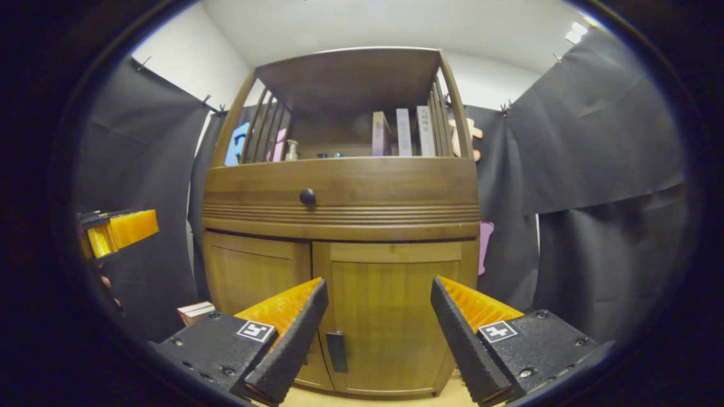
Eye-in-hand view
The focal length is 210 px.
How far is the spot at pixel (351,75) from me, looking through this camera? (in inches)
21.6 in
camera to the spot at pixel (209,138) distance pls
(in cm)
80.1 cm
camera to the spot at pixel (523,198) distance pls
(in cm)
77.1 cm
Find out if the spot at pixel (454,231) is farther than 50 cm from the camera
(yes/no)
no
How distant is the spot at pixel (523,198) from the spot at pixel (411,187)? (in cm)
84.7 cm
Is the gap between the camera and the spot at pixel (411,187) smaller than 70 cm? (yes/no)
yes
